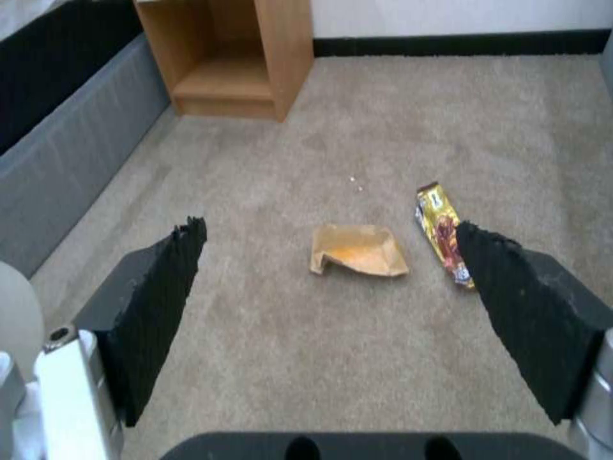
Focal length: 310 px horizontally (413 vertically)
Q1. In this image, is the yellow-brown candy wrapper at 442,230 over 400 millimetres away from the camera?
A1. Yes

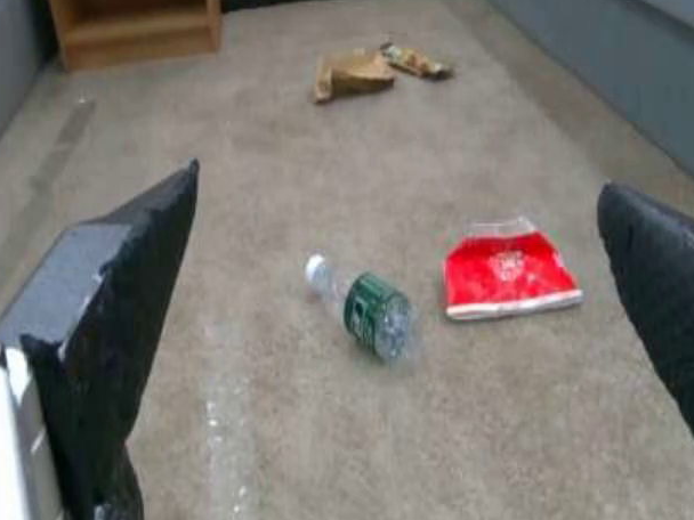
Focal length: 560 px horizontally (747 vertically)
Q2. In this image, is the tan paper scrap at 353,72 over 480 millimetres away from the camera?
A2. Yes

